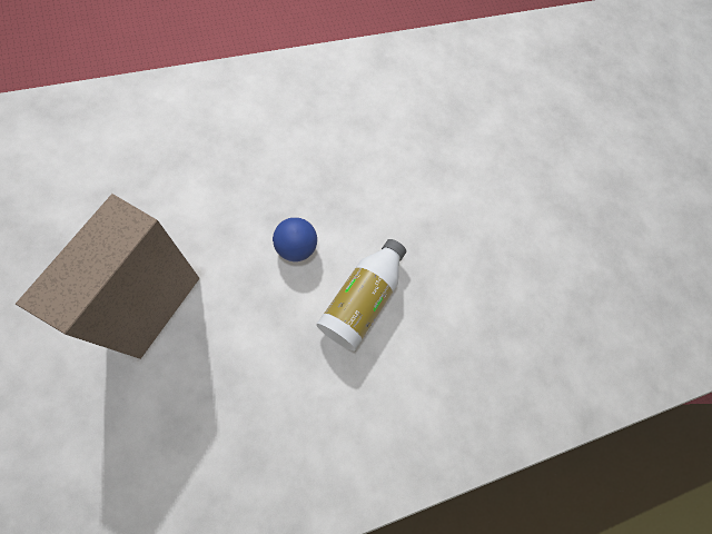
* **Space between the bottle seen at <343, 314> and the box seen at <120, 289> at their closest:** 159 millimeters
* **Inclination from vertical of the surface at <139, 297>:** 0°
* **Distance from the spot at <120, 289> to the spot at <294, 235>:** 205 millimeters
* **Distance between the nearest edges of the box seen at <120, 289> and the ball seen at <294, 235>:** 99 millimeters
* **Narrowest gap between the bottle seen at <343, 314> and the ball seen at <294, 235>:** 56 millimeters
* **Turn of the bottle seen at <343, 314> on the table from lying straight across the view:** 57°
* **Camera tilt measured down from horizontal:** 71°
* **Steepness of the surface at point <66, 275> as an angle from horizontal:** 0°
